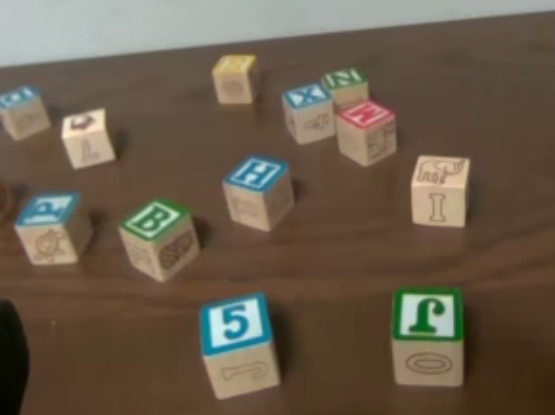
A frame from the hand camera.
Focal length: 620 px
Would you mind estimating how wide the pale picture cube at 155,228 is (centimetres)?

4.0 centimeters

